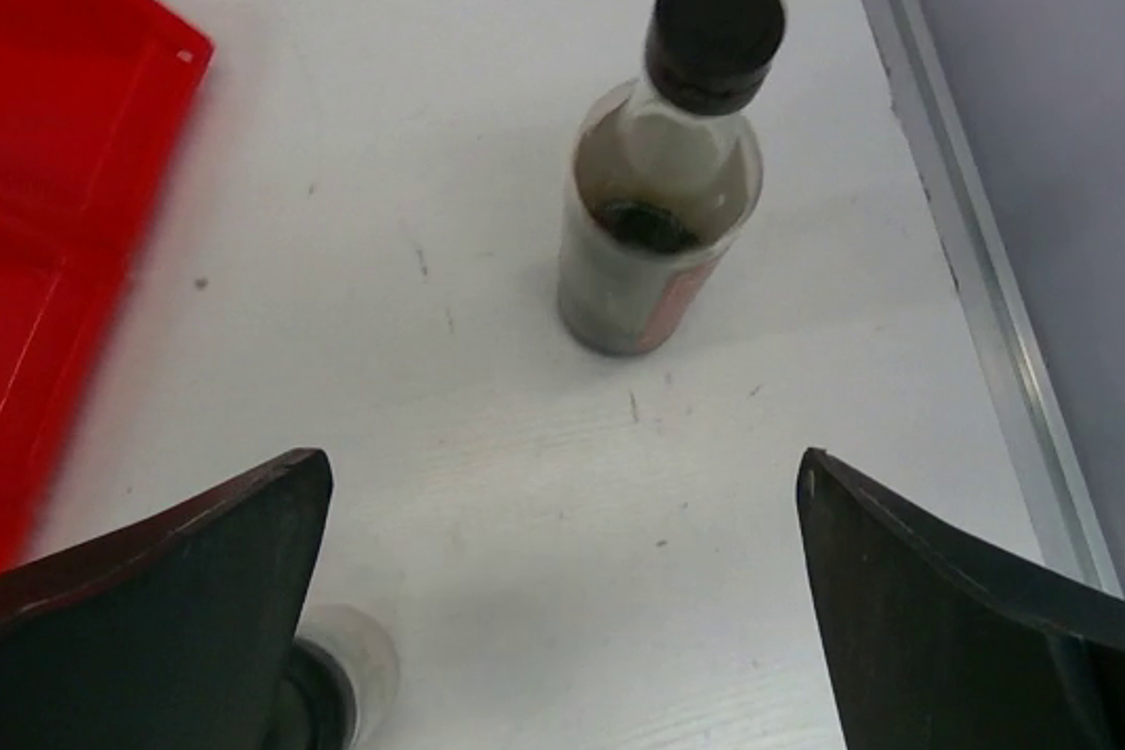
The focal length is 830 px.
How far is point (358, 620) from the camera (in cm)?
39.3
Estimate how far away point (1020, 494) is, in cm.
43.0
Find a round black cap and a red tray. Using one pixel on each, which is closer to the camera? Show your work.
Round black cap: at (718, 22), depth ≈ 18.9 cm
Red tray: at (59, 74), depth ≈ 43.0 cm
Depths: 18.9 < 43.0
Closer to the camera: round black cap
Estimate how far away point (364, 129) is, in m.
0.441
